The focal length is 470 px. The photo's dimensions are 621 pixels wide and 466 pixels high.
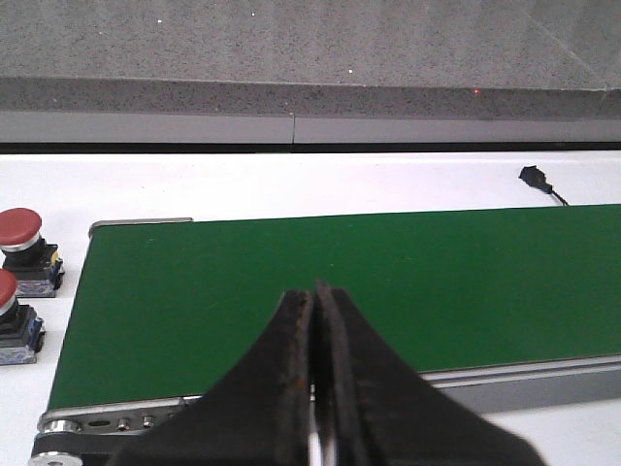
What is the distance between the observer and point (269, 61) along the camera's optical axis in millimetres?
549

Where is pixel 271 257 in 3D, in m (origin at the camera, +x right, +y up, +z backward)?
(-0.031, -0.036, -0.368)

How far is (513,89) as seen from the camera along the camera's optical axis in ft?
1.819

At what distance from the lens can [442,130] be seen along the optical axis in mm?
598

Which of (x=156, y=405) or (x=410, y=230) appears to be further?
(x=410, y=230)

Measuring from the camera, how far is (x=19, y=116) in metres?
0.515

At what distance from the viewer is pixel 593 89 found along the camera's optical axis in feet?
1.874

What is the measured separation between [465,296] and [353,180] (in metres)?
0.232

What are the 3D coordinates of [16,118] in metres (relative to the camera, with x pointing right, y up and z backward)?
(-0.317, 0.099, -0.515)

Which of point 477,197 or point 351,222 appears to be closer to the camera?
point 351,222

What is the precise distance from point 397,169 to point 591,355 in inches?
11.95

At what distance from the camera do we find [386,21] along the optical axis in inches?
26.58

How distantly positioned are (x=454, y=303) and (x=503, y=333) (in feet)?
0.122

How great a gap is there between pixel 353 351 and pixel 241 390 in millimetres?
22

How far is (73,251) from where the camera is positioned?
441 millimetres

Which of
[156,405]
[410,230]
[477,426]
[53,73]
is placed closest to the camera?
[477,426]

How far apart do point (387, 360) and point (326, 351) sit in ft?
0.072

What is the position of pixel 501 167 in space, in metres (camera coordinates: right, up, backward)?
(0.236, 0.055, -0.596)

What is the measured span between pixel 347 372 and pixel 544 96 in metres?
0.583

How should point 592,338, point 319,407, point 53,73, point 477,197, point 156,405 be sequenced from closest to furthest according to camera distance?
point 319,407, point 156,405, point 592,338, point 53,73, point 477,197

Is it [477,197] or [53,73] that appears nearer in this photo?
[53,73]

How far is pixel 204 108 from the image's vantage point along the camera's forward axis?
52.8cm

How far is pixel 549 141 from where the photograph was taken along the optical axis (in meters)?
0.637
